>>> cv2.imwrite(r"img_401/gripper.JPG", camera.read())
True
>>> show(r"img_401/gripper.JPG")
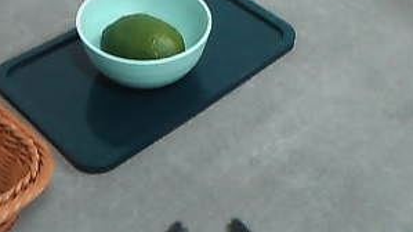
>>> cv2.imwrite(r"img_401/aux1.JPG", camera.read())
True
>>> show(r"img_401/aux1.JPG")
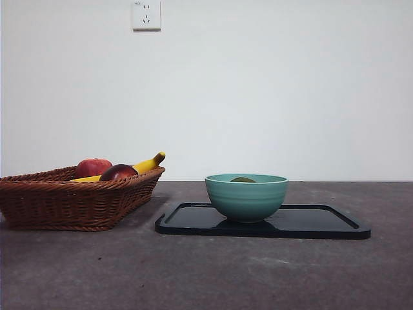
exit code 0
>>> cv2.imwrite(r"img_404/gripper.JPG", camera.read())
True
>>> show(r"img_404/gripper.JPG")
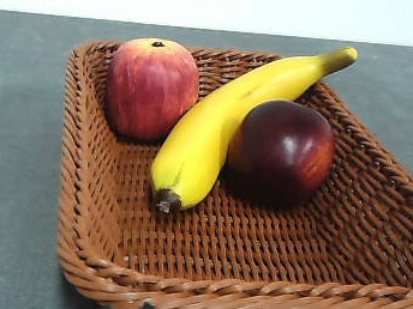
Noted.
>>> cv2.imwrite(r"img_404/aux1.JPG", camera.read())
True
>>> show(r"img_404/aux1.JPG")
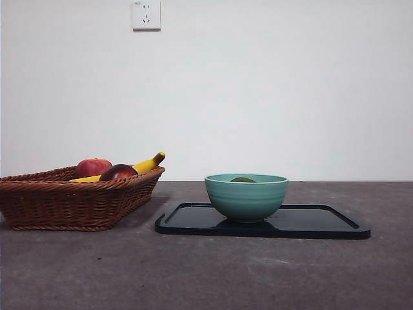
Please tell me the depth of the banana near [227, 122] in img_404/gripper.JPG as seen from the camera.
Roughly 36.9 cm.
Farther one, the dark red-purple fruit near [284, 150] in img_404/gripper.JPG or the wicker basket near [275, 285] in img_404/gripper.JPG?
My answer is the dark red-purple fruit.
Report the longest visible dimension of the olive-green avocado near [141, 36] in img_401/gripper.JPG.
It's 7.3 cm long.
